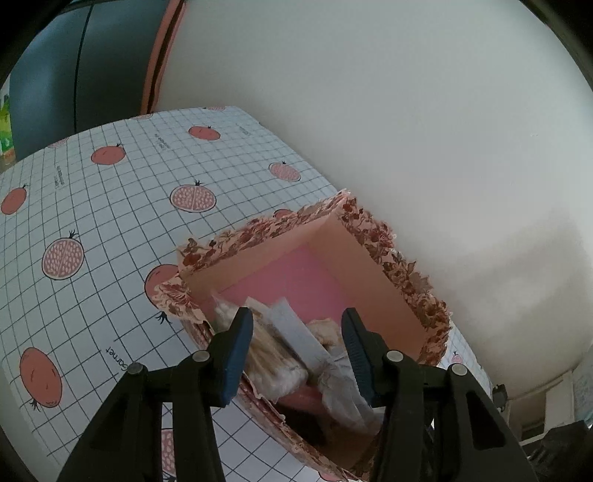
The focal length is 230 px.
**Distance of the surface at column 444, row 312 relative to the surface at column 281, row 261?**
Approximately 0.248 m.

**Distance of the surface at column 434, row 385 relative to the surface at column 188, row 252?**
Approximately 0.170 m.

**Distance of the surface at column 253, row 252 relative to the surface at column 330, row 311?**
Approximately 0.148 m.

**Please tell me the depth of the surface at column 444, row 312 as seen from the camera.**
Approximately 0.261 m.

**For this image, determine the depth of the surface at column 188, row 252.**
Approximately 0.158 m.

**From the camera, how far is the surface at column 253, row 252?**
Approximately 0.243 m.

